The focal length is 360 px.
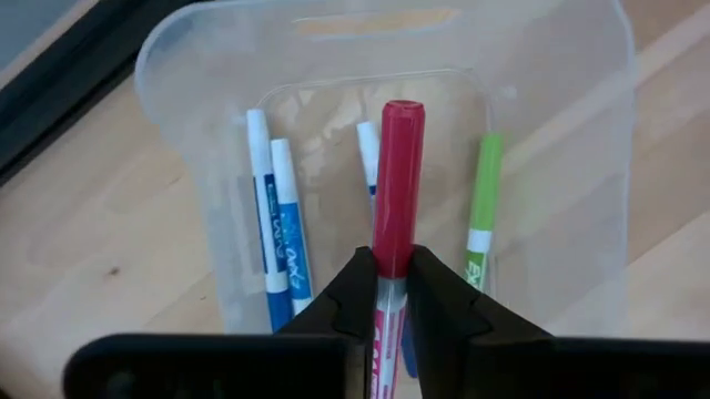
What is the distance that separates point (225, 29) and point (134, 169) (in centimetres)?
8.2

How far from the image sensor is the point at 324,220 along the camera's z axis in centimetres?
18.5

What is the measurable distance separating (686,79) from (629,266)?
0.10 metres

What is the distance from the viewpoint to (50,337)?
0.19 m

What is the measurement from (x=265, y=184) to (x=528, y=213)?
136 mm

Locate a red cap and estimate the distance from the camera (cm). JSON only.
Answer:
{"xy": [397, 188], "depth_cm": 9.0}

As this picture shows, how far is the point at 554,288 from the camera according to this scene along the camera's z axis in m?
0.20

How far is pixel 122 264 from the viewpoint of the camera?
18.7 centimetres

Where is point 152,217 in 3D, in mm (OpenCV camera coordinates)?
(-105, 7, 183)

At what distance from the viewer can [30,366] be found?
19.6cm

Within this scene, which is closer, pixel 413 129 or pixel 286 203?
pixel 413 129

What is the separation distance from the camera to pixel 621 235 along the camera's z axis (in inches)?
7.57

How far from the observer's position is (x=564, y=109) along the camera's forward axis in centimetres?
18.0

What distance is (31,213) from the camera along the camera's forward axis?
0.18 m

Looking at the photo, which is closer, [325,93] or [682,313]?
[325,93]

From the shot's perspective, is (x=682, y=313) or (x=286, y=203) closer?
(x=286, y=203)

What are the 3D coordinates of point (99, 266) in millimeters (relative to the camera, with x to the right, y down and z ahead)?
(-136, 33, 187)

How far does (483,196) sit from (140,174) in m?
0.17
